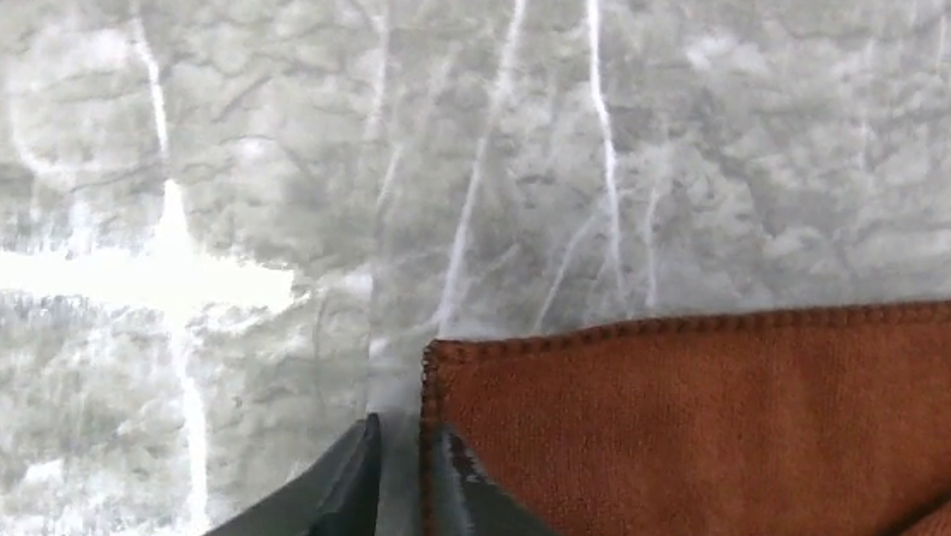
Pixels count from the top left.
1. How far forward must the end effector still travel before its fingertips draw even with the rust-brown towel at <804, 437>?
About 0.7 cm.
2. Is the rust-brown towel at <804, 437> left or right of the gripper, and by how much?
9.6 cm right, approximately.
